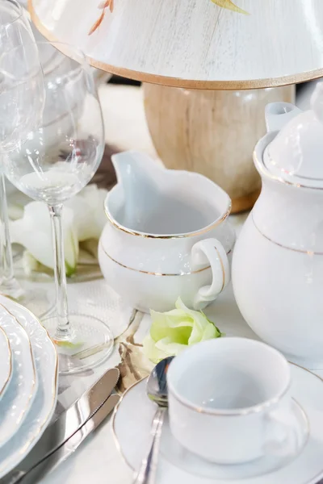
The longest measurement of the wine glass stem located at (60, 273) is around 10 cm.
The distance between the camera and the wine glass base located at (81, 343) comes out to 82 cm.
